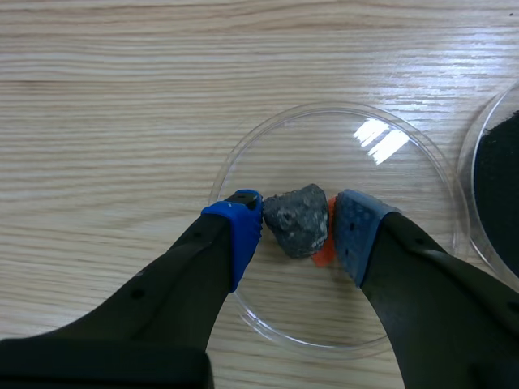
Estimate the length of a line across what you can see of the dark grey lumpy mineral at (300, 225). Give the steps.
Actual size ≈ 2.7 cm
Opposite edges: (290, 192), (310, 255)
Size in the image = √((310 - 290)² + (255 - 192)²) = 66 px
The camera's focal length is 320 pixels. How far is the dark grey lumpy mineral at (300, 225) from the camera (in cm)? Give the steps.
Distance from the camera = focal length × actual size / size in the image = 320 × 2.7 / 66 = 13.1 cm
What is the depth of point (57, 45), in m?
0.144
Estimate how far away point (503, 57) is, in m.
0.119
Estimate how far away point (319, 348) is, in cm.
12.3
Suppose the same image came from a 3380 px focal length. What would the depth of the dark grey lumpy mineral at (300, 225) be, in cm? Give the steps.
Distance from the camera = focal length × actual size / size in the image = 3380 × 2.7 / 66 = 138.3 cm
